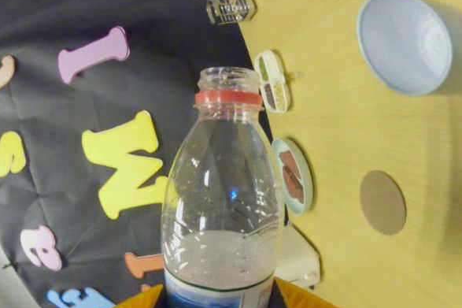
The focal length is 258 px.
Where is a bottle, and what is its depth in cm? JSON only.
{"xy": [220, 219], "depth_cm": 10.4}
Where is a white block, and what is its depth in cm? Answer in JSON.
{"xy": [301, 260], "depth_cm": 57.1}
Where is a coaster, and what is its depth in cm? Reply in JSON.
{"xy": [383, 202], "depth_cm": 33.9}
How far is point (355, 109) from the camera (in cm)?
34.0
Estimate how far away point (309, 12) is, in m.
0.318
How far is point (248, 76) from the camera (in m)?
0.107
